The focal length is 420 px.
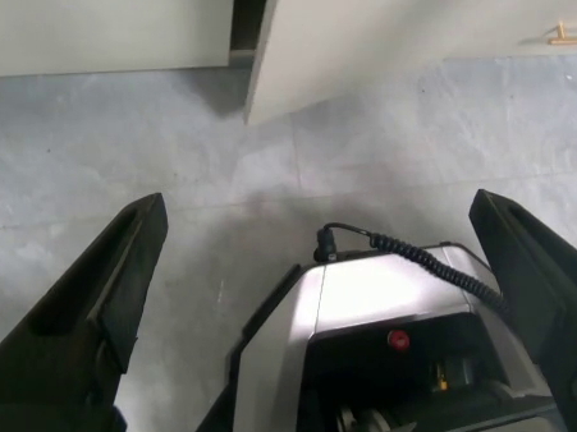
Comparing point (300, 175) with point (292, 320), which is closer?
point (292, 320)

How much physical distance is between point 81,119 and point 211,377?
518 mm

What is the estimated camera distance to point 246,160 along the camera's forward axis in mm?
800

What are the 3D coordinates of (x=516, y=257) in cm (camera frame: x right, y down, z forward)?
(7.7, 1.4, 14.0)

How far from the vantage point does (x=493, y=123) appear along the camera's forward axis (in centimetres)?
91.7

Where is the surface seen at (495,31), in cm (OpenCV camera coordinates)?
(34.3, -30.6, 69.4)

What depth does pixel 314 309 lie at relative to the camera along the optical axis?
54.9 centimetres

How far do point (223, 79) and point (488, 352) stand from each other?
0.649 metres

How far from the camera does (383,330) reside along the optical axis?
0.566m

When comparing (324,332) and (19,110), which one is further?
(19,110)

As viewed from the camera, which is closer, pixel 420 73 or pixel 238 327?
pixel 238 327

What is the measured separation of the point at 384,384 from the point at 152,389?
40.9 cm

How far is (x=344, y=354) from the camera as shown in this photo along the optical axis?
1.810ft

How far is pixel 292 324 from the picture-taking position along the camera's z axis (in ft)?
1.772

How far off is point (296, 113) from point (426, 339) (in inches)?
19.09

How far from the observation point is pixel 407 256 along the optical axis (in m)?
0.576

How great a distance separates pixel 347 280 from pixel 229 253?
0.284 metres

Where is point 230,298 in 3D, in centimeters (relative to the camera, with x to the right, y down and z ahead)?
(-10.6, 15.2, 76.6)

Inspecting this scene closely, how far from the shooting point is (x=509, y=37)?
2.424ft

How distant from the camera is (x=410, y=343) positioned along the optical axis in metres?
0.576

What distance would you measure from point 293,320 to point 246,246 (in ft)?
0.879

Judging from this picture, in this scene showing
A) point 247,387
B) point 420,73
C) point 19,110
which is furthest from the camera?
point 420,73

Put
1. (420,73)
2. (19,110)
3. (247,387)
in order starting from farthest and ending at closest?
(420,73)
(19,110)
(247,387)
